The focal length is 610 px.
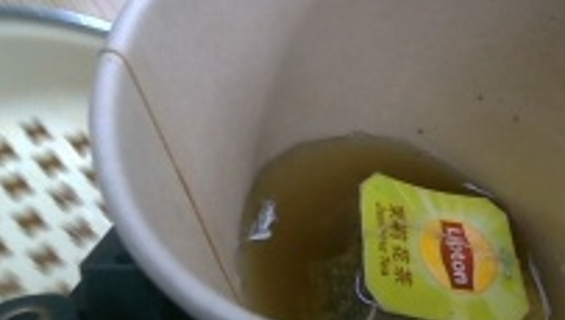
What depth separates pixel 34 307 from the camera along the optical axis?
71 millimetres

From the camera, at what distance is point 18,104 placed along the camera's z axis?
179 mm

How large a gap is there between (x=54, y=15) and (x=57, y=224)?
0.057 meters

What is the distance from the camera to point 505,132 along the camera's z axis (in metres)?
0.112

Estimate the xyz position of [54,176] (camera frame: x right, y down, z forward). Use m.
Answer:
(-0.062, 0.005, 0.176)

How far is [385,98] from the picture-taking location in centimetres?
11.9

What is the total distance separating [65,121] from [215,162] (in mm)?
104

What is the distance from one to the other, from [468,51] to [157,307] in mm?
69

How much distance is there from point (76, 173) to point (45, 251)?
2.5 cm

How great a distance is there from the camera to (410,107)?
0.394ft

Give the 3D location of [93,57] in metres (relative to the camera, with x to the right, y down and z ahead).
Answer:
(-0.053, -0.029, 0.178)

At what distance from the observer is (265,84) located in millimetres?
103

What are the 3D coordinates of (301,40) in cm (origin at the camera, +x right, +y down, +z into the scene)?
(0.4, -2.0, 10.3)

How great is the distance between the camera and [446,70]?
0.364 ft

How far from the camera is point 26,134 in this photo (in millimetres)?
179

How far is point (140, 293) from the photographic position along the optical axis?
0.070 m

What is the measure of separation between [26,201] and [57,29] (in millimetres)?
47
